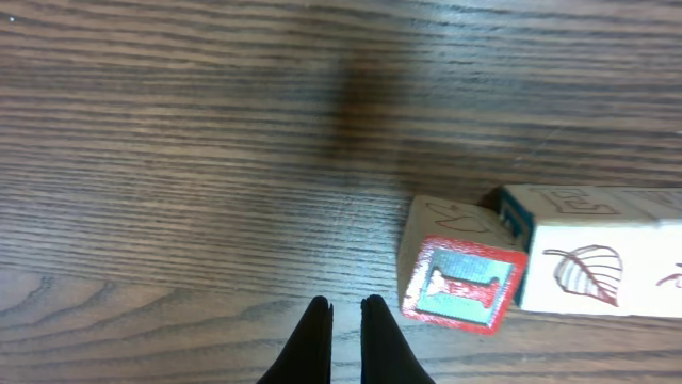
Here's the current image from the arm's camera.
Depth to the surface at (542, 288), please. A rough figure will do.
~10 cm
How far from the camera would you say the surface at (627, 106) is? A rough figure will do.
~10 cm
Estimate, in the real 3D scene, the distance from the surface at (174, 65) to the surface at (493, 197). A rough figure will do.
~12 cm
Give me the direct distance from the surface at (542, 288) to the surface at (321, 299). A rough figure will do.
~6 cm
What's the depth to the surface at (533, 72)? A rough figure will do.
~10 cm
